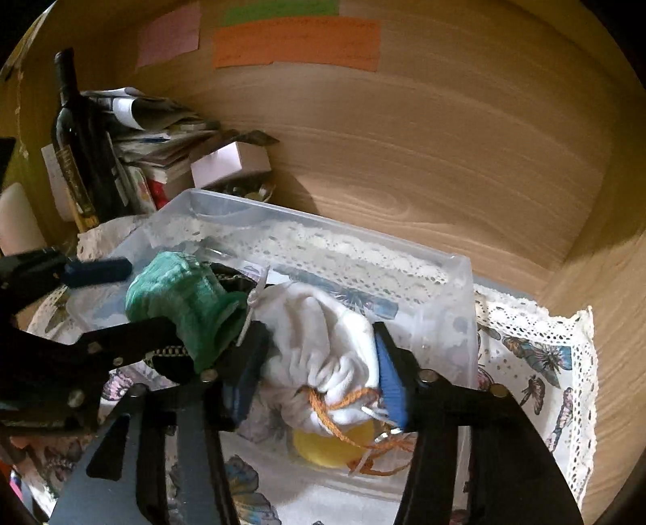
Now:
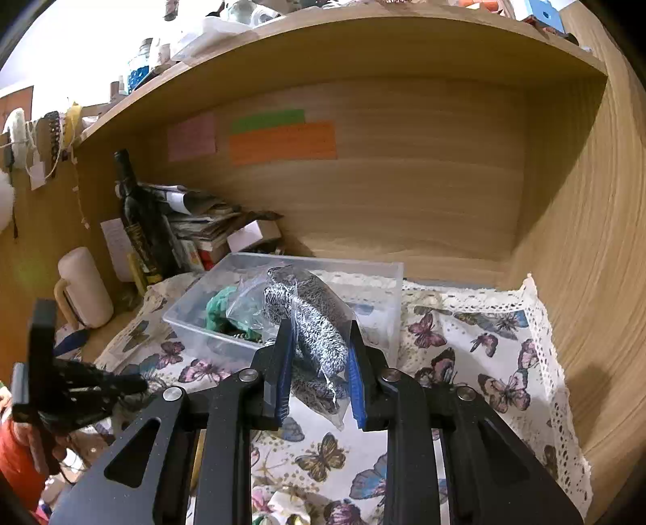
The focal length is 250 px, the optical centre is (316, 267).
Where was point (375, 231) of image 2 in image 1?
[410, 188]
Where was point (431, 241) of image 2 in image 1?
[480, 221]
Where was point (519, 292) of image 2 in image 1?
[569, 322]
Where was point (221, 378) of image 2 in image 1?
hidden
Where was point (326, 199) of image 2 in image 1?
[348, 127]
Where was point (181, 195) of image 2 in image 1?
[129, 101]
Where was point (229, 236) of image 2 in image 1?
[193, 163]
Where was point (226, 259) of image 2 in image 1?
[181, 198]
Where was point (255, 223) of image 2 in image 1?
[234, 146]
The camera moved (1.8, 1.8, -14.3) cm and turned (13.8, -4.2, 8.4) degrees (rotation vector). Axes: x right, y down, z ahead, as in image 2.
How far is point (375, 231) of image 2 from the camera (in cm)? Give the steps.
Same point in image 1: (410, 188)
Lens distortion: too large to triangulate
Depth ≈ 41.5 cm
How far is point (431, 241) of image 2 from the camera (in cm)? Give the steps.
Same point in image 1: (480, 221)
Lens distortion: too large to triangulate
Depth ≈ 39.0 cm
